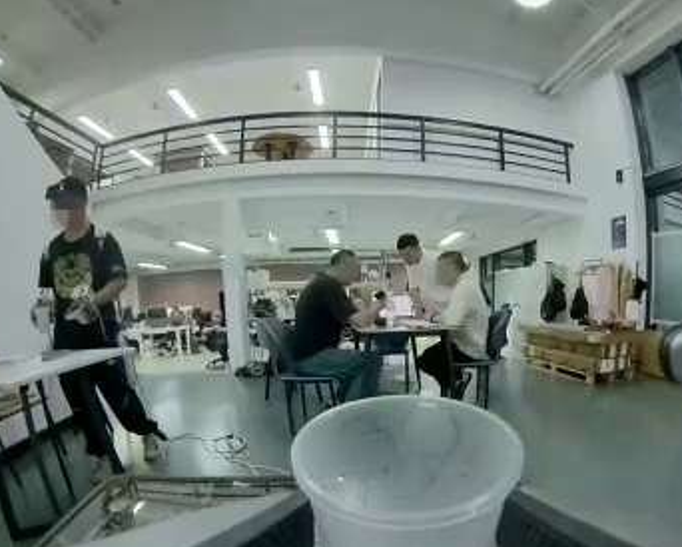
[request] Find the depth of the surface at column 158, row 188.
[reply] In camera coordinates, the surface at column 158, row 188 has a depth of 12.9 feet.
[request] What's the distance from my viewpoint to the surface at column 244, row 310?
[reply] The range from the camera to the surface at column 244, row 310 is 12.6 feet.
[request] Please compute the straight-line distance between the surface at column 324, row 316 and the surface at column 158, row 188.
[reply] Straight-line distance, the surface at column 324, row 316 to the surface at column 158, row 188: 11.1 feet.
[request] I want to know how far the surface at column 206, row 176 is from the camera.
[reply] Judging by eye, the surface at column 206, row 176 is 12.7 feet from the camera.
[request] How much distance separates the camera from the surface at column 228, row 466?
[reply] The depth of the surface at column 228, row 466 is 4.8 feet.
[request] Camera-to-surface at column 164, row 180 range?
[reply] The surface at column 164, row 180 is at a depth of 12.8 feet.
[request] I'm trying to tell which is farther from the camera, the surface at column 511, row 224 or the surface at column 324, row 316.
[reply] Comparing the surface at column 511, row 224 with the surface at column 324, row 316, the object at greater depth is the surface at column 511, row 224.
